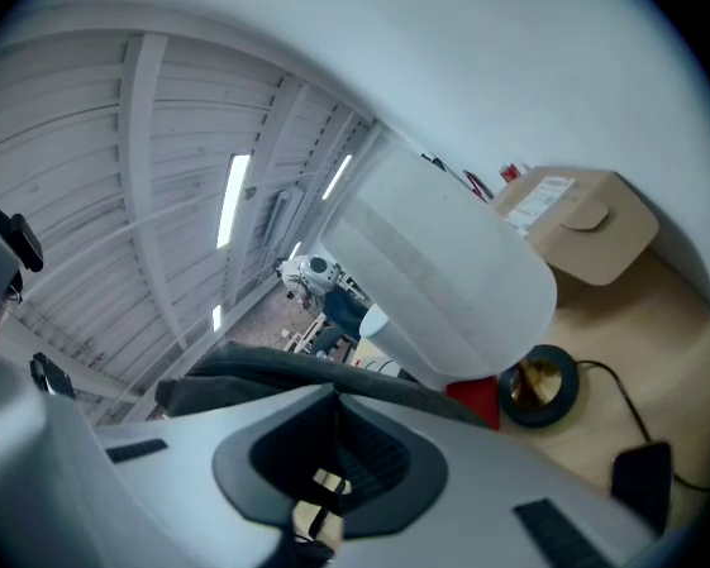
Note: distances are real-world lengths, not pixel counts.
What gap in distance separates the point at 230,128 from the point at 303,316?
12.215ft

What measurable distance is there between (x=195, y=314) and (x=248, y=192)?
273.5cm

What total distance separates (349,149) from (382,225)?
4.890 meters

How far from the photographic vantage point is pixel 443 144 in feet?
4.078

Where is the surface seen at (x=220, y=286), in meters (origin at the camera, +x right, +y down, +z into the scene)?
(-2.776, 0.037, 3.396)

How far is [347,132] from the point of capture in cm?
352.7

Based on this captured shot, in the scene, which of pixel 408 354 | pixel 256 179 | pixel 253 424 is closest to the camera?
pixel 253 424

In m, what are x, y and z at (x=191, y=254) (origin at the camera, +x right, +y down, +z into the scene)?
(-2.336, -0.444, 2.168)

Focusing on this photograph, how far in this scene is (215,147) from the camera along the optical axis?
1.500 meters

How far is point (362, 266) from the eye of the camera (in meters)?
0.135

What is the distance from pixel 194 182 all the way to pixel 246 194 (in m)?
0.616

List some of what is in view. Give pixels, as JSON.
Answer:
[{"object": "dark fabric", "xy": [249, 368]}]

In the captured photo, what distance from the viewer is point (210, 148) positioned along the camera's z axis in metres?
1.454

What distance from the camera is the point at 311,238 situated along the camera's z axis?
178.93 inches

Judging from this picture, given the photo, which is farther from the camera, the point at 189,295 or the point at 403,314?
the point at 189,295

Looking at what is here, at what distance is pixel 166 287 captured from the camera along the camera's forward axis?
178.2cm

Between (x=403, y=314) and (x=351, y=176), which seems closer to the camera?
(x=403, y=314)

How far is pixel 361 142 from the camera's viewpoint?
3.787 m
